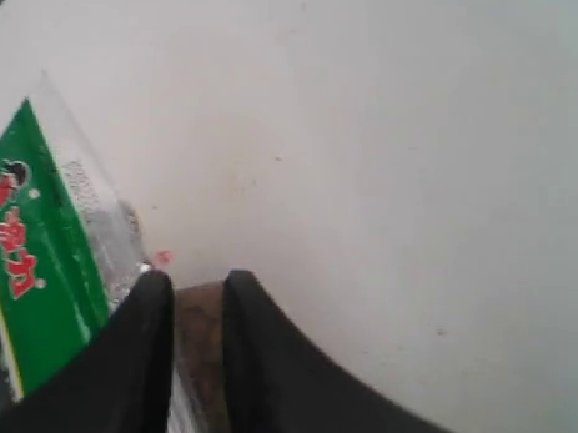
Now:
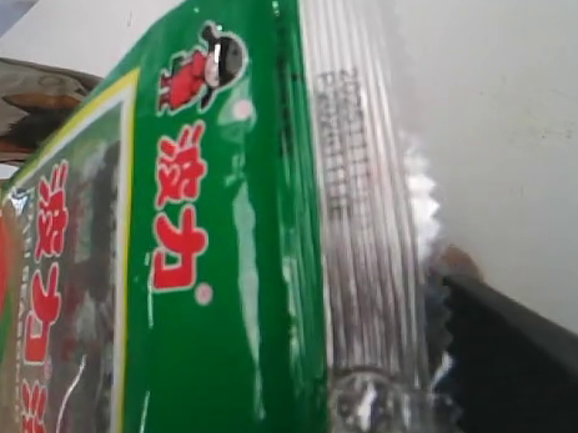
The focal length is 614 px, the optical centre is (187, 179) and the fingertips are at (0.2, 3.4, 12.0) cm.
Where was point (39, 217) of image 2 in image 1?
out of view
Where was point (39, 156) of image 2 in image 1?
out of view
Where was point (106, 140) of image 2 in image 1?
out of view
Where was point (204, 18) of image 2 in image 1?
[0, 158]
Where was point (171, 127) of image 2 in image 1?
[0, 216]
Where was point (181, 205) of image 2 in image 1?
[17, 250]
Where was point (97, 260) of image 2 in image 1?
out of view
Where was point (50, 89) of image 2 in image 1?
out of view
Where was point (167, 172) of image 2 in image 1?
[5, 239]
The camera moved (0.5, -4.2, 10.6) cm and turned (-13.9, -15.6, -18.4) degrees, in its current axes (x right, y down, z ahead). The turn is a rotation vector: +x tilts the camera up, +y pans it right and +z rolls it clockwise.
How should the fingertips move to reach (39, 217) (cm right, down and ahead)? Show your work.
Same point in image 1: out of view, so can't triangulate
Depth ≈ 18.0 cm
Right of the camera = (x − centre x) × depth ÷ focal length = (39 − 187) × 18.0 ÷ 614 = -4.3 cm
Down from the camera = (y − centre y) × depth ÷ focal length = (217 − 179) × 18.0 ÷ 614 = 1.1 cm
Offset = (right, down, depth) − fingertips = (-4.3, 1.1, 18.0) − (0.2, 3.4, 12.0) = (-4.5, -2.3, 6.0) cm
Would closing now pinch that exact spot? no
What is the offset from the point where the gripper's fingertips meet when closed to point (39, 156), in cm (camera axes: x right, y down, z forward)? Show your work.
Same point in image 1: out of view, so can't triangulate
Depth ≈ 19.6 cm
Right of the camera = (x − centre x) × depth ÷ focal length = (39 − 187) × 19.6 ÷ 614 = -4.7 cm
Down from the camera = (y − centre y) × depth ÷ focal length = (156 − 179) × 19.6 ÷ 614 = -0.7 cm
Offset = (right, down, depth) − fingertips = (-4.7, -0.7, 19.6) − (0.2, 3.4, 12.0) = (-4.9, -4.1, 7.6) cm
Would closing now pinch that exact spot? no
